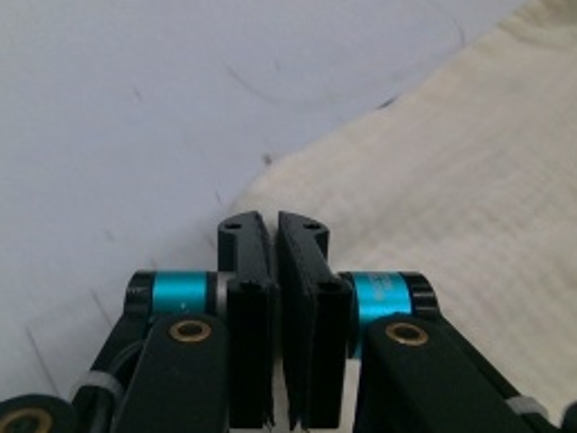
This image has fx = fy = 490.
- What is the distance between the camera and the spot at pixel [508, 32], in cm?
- Around 26.4 cm
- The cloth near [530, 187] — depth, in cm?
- Around 20.5 cm
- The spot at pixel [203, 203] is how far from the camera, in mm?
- Around 161 mm
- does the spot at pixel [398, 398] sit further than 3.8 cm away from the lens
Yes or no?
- Yes
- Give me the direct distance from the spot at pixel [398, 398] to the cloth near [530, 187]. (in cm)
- Around 16.7 cm
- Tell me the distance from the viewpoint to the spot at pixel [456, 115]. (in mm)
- Around 224 mm
